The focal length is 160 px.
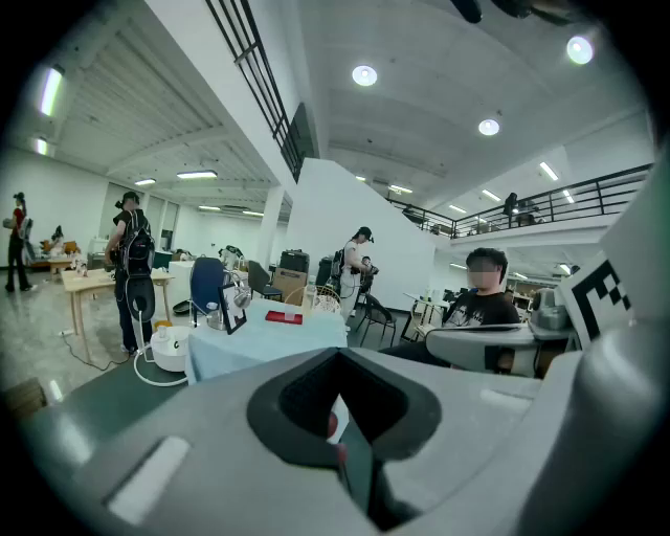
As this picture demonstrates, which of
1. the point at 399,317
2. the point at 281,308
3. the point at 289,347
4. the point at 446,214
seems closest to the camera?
the point at 289,347

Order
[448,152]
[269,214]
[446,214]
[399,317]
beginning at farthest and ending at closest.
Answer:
[446,214] → [448,152] → [399,317] → [269,214]

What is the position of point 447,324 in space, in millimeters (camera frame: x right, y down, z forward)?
(737, 362, 899)

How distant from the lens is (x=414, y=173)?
5822 millimetres

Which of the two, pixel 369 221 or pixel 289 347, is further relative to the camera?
pixel 369 221

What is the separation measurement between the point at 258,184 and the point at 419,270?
4.57 m

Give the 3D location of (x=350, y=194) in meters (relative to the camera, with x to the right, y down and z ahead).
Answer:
(0.329, -1.880, 3.694)

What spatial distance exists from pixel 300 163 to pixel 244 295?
4511 mm

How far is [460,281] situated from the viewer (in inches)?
235.80

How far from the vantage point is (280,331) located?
689 mm

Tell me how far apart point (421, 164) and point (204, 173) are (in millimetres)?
7203

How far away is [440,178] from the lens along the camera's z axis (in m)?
5.67

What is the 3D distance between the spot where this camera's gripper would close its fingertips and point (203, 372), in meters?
0.73

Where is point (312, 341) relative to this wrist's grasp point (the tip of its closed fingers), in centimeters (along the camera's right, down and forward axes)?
(-11.6, 26.6, 54.9)

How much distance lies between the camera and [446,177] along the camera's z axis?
5.48 m

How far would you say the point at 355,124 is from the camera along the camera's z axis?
416.5 centimetres

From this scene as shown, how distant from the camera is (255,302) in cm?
97.5

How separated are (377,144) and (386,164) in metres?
1.10

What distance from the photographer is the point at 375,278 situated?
378.3 centimetres

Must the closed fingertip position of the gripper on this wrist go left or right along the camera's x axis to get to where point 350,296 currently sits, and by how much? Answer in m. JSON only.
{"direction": "right", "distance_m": 0.181}

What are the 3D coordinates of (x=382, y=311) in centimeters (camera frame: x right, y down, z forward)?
(57.1, 52.2, 189.7)

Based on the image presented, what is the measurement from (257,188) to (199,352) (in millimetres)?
3883

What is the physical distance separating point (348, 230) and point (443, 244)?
4.08 m

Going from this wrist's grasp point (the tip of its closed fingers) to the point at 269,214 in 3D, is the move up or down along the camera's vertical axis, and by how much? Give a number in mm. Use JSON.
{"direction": "up", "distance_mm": 1153}

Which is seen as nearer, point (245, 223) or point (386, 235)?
point (386, 235)

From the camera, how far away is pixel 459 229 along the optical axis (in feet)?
17.72

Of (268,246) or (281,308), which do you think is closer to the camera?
(281,308)
